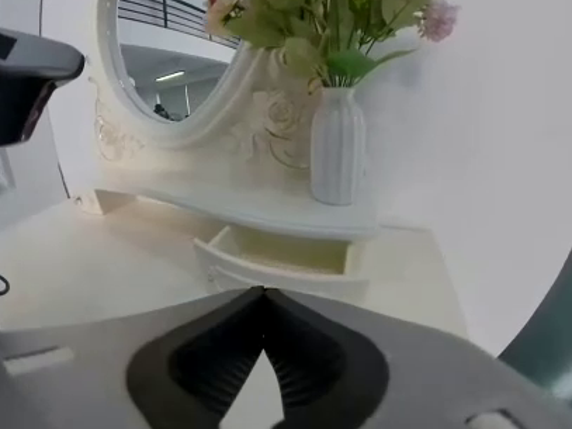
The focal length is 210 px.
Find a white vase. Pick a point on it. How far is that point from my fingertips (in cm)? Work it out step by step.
Where the fingertips would meet: at (251, 287), depth ≈ 10.7 cm
White vase: at (338, 145), depth ≈ 20.9 cm
Ahead = object depth - fingertip depth = 20.9 - 10.7 = 10.2 cm
Right of the fingertips ≈ 8.2 cm
Down from the fingertips ≈ -9.6 cm
Total distance = √(ahead² + right² + down²) = √(10.2² + 8.2² + (-9.6)²) = 16.2 cm
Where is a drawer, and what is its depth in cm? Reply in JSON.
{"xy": [286, 253], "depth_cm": 24.7}
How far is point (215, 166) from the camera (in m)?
0.389
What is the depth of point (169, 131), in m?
0.400
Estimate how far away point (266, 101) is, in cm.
30.2
